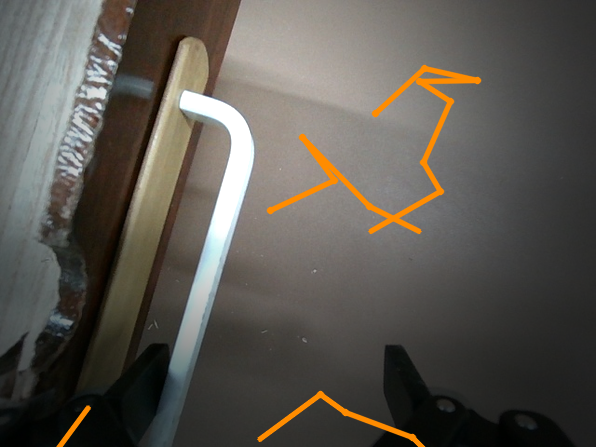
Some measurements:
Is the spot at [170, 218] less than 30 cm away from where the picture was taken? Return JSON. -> {"estimate": true}
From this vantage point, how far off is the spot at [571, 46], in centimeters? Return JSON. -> {"estimate_cm": 28.8}
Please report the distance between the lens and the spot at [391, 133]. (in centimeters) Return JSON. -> {"estimate_cm": 28.9}
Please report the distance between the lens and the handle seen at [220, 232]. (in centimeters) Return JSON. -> {"estimate_cm": 13.4}
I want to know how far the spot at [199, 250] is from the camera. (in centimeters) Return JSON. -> {"estimate_cm": 28.9}
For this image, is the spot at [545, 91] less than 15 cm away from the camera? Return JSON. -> {"estimate": false}
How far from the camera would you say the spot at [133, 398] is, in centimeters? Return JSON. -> {"estimate_cm": 12.0}
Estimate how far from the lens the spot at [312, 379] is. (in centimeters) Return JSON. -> {"estimate_cm": 28.3}
